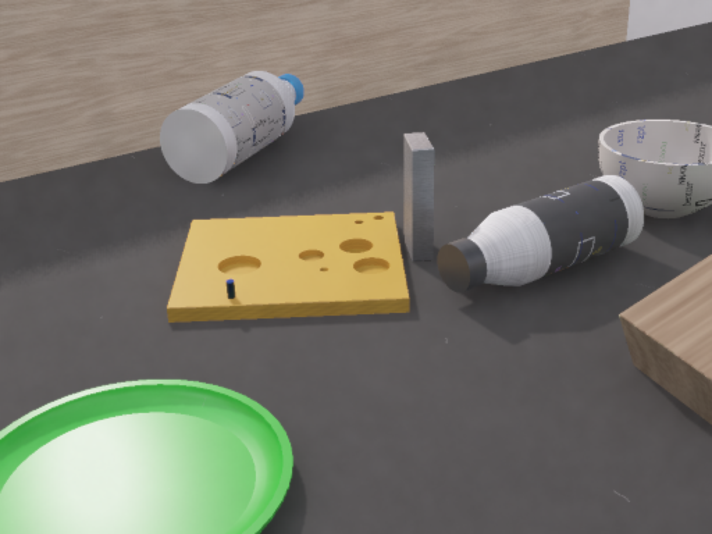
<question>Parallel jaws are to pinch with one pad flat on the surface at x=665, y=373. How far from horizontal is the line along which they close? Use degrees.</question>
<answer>22</answer>
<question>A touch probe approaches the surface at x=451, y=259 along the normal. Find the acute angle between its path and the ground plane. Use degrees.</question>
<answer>0</answer>
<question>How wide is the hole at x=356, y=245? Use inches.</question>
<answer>0.9</answer>
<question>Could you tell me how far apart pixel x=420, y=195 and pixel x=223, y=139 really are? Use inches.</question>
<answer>7.9</answer>
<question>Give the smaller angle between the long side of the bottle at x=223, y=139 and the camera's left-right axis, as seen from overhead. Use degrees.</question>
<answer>67</answer>
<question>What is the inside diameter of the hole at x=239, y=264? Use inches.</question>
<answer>1.1</answer>
